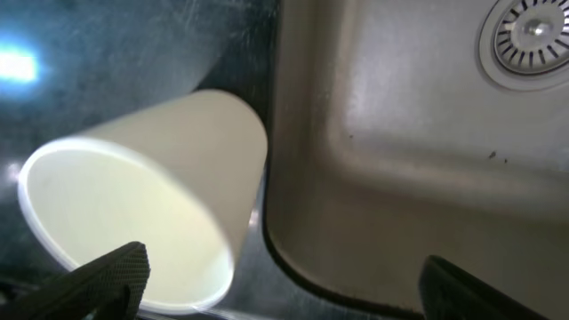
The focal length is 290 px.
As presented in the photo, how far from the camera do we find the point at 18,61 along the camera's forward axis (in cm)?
17.3

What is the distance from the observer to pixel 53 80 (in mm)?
175

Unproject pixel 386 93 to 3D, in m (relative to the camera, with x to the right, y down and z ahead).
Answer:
(0.107, -0.072, 0.301)

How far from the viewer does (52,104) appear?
0.184 m

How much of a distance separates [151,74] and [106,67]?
0.028 metres

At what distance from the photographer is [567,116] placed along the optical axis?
0.918ft

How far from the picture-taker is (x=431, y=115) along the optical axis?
0.302m

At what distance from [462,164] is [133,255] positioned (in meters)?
0.337

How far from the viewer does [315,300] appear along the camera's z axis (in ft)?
0.772

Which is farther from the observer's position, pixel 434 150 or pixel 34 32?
pixel 434 150

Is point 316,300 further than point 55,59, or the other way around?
point 316,300

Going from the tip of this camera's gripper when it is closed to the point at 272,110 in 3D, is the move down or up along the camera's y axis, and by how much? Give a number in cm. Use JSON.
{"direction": "up", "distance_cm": 6.3}

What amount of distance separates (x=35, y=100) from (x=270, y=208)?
0.552ft

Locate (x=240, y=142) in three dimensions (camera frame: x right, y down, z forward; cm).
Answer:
(-1.9, -0.9, 13.0)

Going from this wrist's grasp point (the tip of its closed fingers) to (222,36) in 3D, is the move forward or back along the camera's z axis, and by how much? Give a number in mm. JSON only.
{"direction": "forward", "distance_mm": 47}

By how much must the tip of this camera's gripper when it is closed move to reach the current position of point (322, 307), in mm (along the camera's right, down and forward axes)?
(32, 84, 140)

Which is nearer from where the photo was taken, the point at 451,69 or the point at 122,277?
the point at 122,277

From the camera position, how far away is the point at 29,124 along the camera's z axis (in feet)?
0.644

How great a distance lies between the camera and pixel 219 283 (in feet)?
0.338

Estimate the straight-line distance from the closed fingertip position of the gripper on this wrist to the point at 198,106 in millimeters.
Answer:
78

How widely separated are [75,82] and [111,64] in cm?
3.1

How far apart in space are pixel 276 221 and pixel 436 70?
21.3 centimetres

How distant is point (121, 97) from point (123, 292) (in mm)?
127

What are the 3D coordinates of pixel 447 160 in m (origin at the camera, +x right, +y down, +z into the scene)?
(0.183, -0.003, 0.321)

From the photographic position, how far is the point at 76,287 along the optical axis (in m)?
0.068

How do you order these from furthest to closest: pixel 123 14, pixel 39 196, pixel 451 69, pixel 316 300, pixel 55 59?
1. pixel 451 69
2. pixel 316 300
3. pixel 55 59
4. pixel 123 14
5. pixel 39 196

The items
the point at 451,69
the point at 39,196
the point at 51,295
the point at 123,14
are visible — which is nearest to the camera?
the point at 51,295
